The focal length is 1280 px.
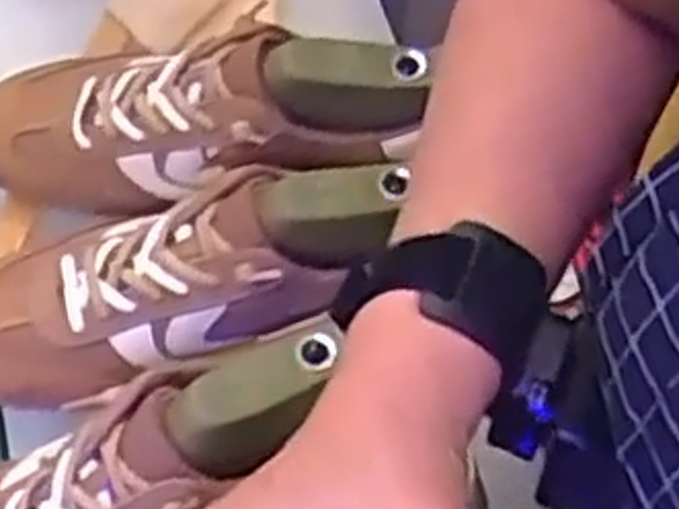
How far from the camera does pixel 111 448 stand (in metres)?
0.525

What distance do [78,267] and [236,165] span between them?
0.289ft

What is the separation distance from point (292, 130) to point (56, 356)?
15.0cm

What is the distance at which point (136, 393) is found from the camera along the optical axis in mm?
535

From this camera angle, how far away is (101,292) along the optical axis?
0.580 meters

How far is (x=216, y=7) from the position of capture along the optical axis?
717 mm

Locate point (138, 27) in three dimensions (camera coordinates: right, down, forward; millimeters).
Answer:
(-113, -127, 707)

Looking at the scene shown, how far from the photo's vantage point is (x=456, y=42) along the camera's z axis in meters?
0.420

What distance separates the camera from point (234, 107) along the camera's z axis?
1.925ft

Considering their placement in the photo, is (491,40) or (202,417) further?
(202,417)

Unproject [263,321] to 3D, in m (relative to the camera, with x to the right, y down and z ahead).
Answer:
(-0.034, 0.030, 0.578)

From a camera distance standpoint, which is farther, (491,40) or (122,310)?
(122,310)

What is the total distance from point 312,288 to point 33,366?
0.133 m

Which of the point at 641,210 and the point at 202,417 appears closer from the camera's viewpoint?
the point at 641,210

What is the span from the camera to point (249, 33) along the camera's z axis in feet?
2.020

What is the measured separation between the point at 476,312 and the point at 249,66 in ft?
0.879

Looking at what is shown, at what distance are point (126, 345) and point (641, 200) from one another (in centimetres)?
32.8

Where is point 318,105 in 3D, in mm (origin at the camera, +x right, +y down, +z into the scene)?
(-10, -70, 597)

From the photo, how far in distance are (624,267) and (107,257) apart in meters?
0.329

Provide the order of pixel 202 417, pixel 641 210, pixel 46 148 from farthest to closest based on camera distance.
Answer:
pixel 46 148, pixel 202 417, pixel 641 210

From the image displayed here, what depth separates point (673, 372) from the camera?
297mm

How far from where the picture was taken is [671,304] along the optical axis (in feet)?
0.966

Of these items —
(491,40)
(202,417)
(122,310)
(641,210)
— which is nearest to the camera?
(641,210)
